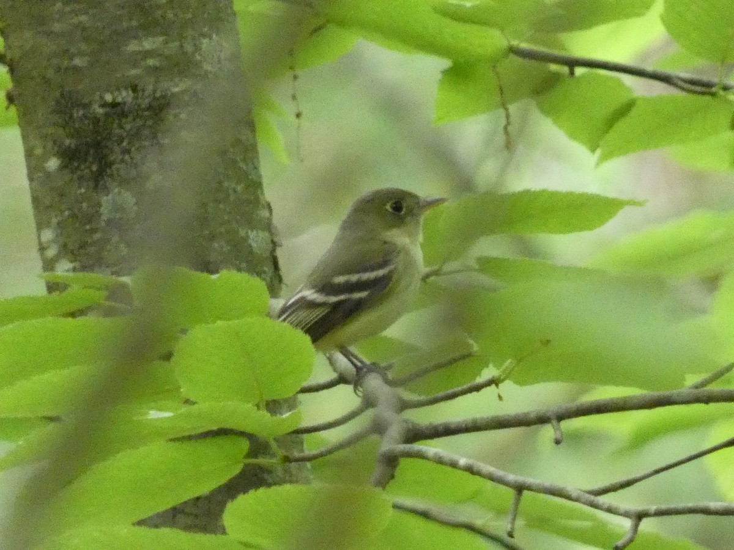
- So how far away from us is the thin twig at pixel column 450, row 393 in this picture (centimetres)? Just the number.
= 68.7
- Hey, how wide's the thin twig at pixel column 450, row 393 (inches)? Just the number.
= 0.2
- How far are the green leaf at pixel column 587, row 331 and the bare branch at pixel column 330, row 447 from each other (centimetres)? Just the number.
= 13.1
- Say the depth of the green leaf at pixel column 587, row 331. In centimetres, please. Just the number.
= 68.3
